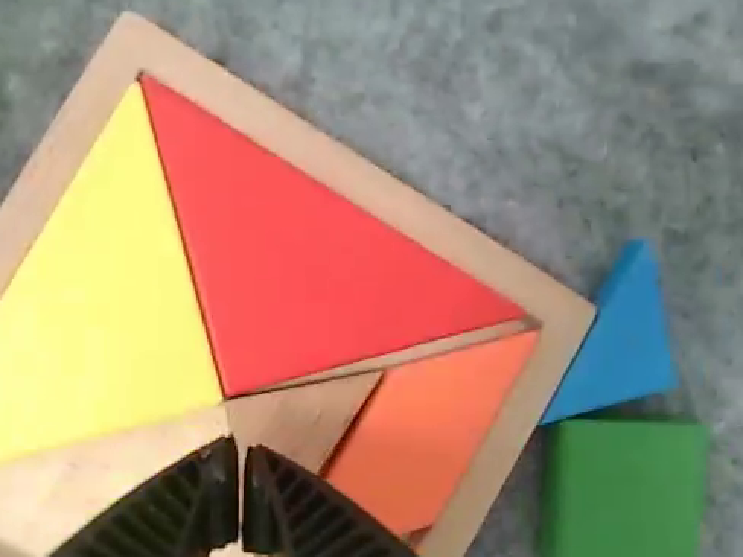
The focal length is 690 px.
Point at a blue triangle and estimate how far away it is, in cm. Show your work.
Position in the image: (623, 344)
Edge pixels: (591, 330), (670, 366)
Size in the image = √((670 - 591)² + (366 - 330)²) = 87 px
Physical size ≈ 2.1 cm
Distance = focal length × physical size / size in the image = 690 × 2.1 / 87 = 16.7 cm
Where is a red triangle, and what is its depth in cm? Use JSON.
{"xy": [296, 260], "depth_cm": 15.0}
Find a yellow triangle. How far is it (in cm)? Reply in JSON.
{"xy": [84, 337], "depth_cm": 14.5}
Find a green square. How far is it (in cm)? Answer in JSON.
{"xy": [623, 496], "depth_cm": 16.0}
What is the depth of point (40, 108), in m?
0.154
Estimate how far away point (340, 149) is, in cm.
15.1
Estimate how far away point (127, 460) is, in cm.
15.3
